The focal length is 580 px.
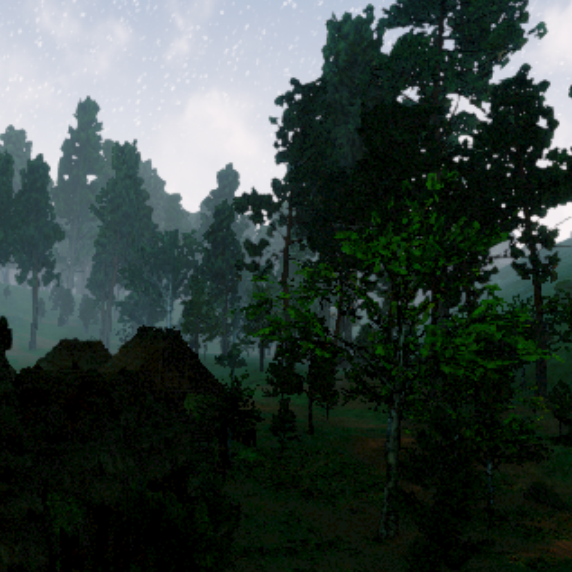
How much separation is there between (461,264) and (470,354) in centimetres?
4060

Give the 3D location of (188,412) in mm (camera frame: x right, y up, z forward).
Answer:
(-7360, -9408, 41611)

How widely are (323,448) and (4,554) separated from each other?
2934 centimetres

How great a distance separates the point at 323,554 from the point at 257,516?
4.09 meters

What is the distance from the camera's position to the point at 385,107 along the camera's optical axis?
62.4 m

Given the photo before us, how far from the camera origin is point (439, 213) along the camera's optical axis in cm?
5947

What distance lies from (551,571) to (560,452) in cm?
1851

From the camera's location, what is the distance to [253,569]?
807 inches

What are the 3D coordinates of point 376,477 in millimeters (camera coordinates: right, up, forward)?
(4838, -11050, 34159)

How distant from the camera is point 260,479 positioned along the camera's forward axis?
101 feet

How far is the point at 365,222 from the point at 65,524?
49.9 m

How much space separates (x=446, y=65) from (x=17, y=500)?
79103mm

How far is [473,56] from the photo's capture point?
8055 cm

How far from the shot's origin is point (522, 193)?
56.3 metres

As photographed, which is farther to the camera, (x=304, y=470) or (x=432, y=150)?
(x=432, y=150)

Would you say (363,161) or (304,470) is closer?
(304,470)

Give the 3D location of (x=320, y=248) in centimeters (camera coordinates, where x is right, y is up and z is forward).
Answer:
(333, 421, 7025)

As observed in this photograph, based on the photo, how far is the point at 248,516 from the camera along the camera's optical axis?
25.3 meters

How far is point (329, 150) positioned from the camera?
231 feet

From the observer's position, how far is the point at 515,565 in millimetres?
22329
